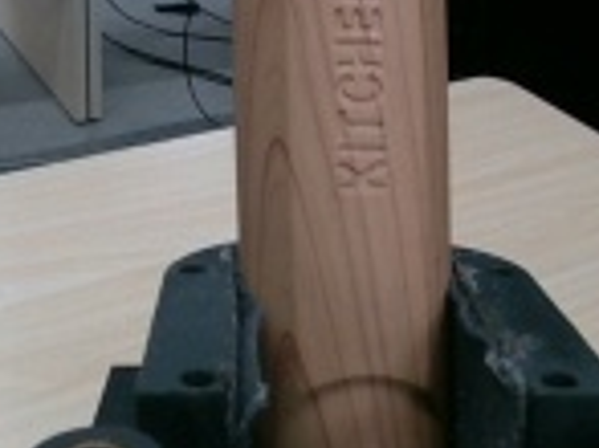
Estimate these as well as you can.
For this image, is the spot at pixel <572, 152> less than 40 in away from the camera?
Yes

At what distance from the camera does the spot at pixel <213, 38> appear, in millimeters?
2450 mm

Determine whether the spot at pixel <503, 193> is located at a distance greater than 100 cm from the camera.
No

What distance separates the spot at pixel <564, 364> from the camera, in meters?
0.080 m

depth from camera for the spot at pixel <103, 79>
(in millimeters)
2115 mm

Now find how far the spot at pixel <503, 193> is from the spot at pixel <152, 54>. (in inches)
71.3 in

